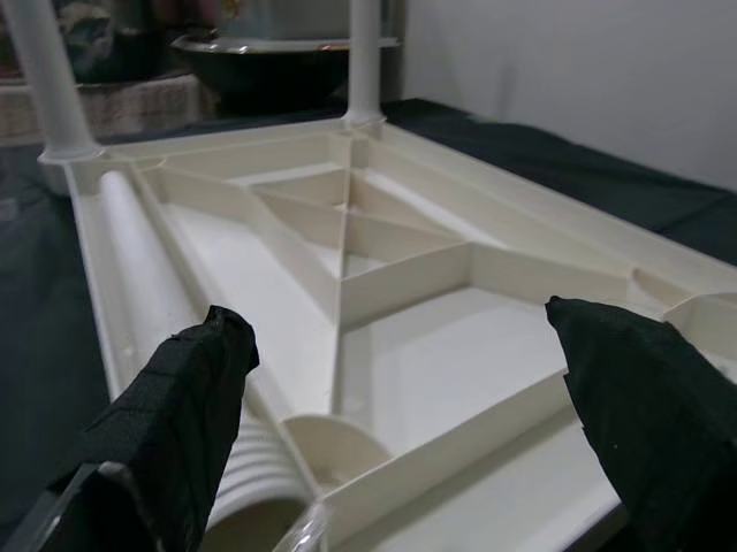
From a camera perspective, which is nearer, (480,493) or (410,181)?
(480,493)

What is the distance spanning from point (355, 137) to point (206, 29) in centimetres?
59.8

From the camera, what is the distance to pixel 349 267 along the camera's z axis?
0.324m

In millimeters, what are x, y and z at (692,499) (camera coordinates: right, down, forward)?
(43, 30, 64)

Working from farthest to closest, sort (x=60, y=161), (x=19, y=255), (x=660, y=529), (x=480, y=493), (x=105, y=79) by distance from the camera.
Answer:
(x=105, y=79) > (x=60, y=161) > (x=19, y=255) > (x=480, y=493) > (x=660, y=529)

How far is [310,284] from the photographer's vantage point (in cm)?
29.2

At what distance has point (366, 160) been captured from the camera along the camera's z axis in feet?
1.719

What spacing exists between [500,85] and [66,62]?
1.951ft

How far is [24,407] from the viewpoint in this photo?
0.224 metres

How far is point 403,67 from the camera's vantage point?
0.879 m

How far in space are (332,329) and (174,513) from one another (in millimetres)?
201

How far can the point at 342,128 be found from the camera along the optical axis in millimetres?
569

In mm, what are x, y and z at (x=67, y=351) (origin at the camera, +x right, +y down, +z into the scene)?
(-166, 39, 255)

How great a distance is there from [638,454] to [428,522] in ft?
0.354

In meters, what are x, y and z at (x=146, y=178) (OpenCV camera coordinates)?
(-0.201, -0.089, 0.416)

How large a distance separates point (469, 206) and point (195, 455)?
37.0 cm

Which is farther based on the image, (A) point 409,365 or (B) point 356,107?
(B) point 356,107

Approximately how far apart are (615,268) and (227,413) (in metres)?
0.298

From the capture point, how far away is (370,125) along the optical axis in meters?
0.563

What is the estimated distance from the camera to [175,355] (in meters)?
0.077

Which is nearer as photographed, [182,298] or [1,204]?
[182,298]

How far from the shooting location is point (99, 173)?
42.4 cm

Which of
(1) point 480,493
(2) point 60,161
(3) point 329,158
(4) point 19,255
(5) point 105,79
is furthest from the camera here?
(5) point 105,79
